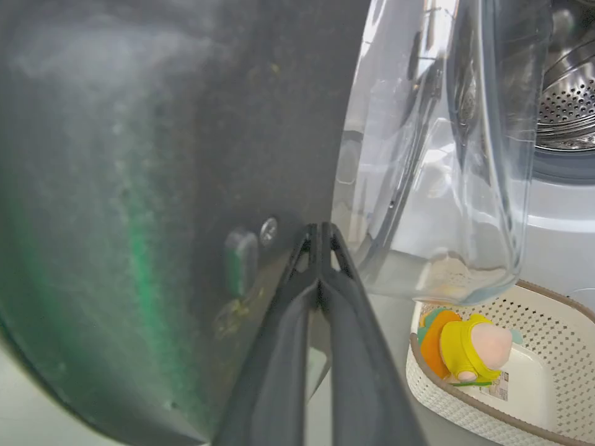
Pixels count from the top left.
range to the surface at (577, 158):
409 mm
range to the surface at (543, 390):
489 mm
range to the surface at (563, 104):
611 mm
range to the surface at (475, 368):
424 mm
range to the surface at (579, 323):
449 mm
range to the surface at (563, 370):
478 mm
lens-to-surface at (426, 402) distance:
458 mm
